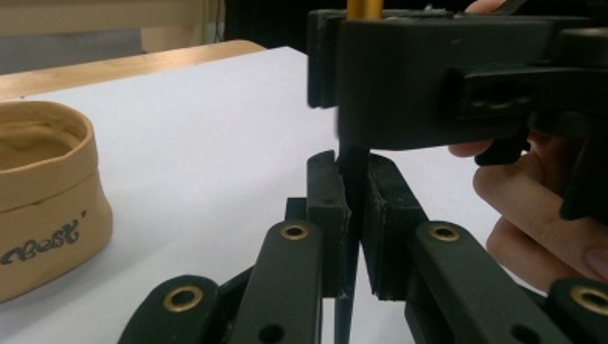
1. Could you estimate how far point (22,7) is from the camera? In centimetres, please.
about 123.2 cm
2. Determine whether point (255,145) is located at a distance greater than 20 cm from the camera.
yes
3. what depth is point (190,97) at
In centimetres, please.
about 38.9 cm
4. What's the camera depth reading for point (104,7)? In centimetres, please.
about 142.8 cm
